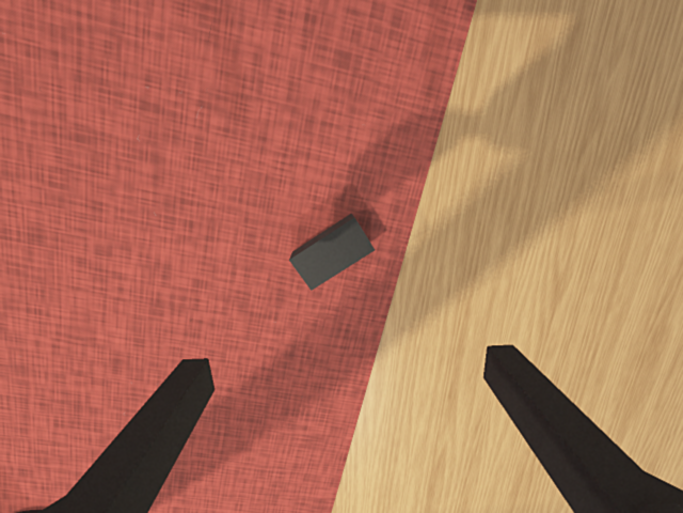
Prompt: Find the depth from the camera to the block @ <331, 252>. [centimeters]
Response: 18.7

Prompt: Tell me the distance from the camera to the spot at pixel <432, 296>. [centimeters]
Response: 22.4

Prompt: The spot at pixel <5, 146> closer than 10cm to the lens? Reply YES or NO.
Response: NO

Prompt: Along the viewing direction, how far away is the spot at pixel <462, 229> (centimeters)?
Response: 21.2

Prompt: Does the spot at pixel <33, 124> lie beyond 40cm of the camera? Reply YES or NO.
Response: NO

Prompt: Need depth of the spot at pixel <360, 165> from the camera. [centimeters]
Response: 19.6

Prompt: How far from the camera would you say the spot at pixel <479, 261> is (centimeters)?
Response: 21.9

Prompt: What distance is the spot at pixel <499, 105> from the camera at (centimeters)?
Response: 19.2

